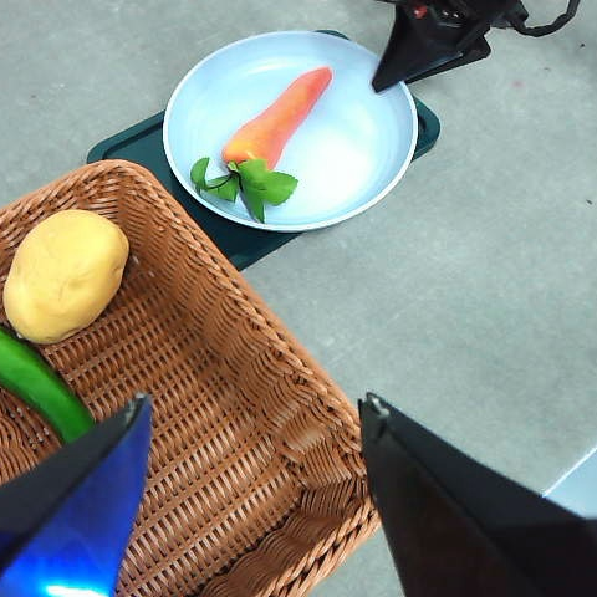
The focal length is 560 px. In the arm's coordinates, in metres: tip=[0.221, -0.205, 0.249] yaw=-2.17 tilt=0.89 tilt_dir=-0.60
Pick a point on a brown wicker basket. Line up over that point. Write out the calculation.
Brown wicker basket: at (256, 504)
Spot straight below the gripper: (259, 543)
Offset right in the picture ≈ -0.002 m
Offset up in the picture ≈ 0.023 m
Picture right, in the arm's axes = (cos(yaw), sin(yaw)) = (cos(-2.17), sin(-2.17)) = (-0.564, -0.826)
Picture up, in the arm's axes = (-sin(yaw), cos(yaw)) = (0.826, -0.564)
Move = offset right × picture right + offset up × picture up = -0.002 × (-0.564, -0.826) + 0.023 × (0.826, -0.564) = (0.020, -0.011) m
Target = tip + move = (0.221, -0.205) + (0.020, -0.011) = (0.241, -0.216) m
Distance to move = √(0.020² + (-0.011)²) = 0.023 m
Lined up to begin with (within 0.02 m)? 0.023 ≥ 0.02, so no
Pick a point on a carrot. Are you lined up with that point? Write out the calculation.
Carrot: at (260, 139)
Spot straight below the gripper: (259, 543)
Offset right in the picture ≈ 0.003 m
Offset up in the picture ≈ 0.279 m
Picture right, in the arm's axes = (cos(yaw), sin(yaw)) = (cos(-2.17), sin(-2.17)) = (-0.564, -0.826)
Picture up, in the arm's axes = (-sin(yaw), cos(yaw)) = (0.826, -0.564)
Move = offset right × picture right + offset up × picture up = 0.003 × (-0.564, -0.826) + 0.279 × (0.826, -0.564) = (0.229, -0.160) m
Target = tip + move = (0.221, -0.205) + (0.229, -0.160) = (0.450, -0.365) m
Distance to move = √(0.229² + (-0.160)²) = 0.279 m
Lined up (within 0.02 m)? 0.279 ≥ 0.02, so no
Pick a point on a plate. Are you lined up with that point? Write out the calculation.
Plate: at (351, 149)
Spot straight below the gripper: (259, 543)
Offset right in the picture ≈ 0.079 m
Offset up in the picture ≈ 0.307 m
Picture right, in the arm's axes = (cos(yaw), sin(yaw)) = (cos(-2.17), sin(-2.17)) = (-0.564, -0.826)
Picture up, in the arm's axes = (-sin(yaw), cos(yaw)) = (0.826, -0.564)
Move = offset right × picture right + offset up × picture up = 0.079 × (-0.564, -0.826) + 0.307 × (0.826, -0.564) = (0.209, -0.238) m
Target = tip + move = (0.221, -0.205) + (0.209, -0.238) = (0.430, -0.443) m
Distance to move = √(0.209² + (-0.238)²) = 0.317 m
Lined up (within 0.02 m)? 0.317 ≥ 0.02, so no
